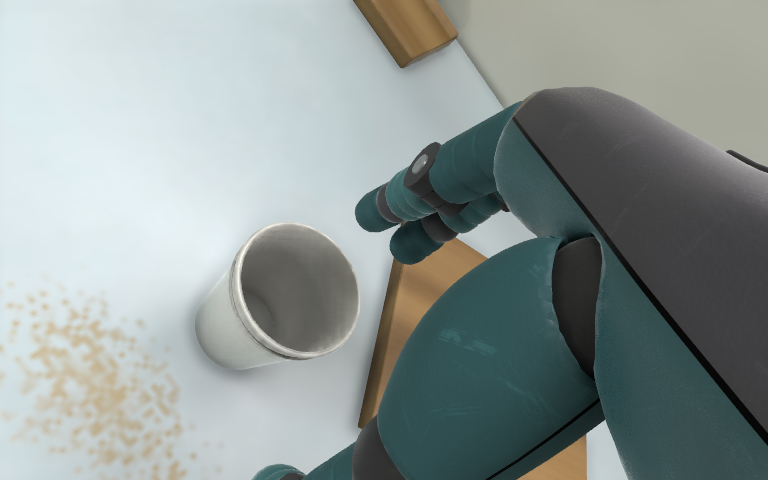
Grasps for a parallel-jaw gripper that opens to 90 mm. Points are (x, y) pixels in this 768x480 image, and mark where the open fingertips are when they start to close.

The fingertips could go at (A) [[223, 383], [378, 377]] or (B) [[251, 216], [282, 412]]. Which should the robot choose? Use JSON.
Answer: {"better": "B", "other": "slips"}

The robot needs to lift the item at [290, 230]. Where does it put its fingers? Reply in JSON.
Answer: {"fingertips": [[216, 230], [313, 388]]}

